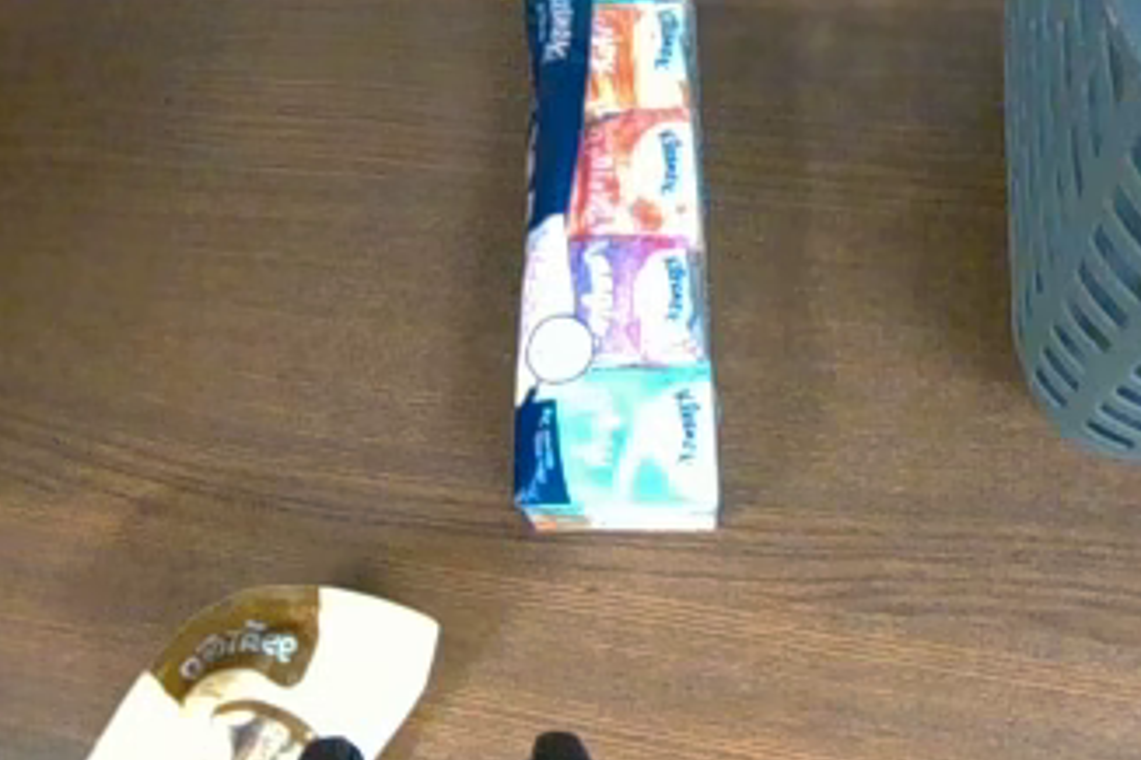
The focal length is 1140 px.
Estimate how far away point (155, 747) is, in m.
0.42
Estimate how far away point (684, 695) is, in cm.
43.6
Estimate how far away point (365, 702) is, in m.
0.43
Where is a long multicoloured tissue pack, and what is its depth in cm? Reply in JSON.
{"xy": [614, 344], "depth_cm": 42.5}
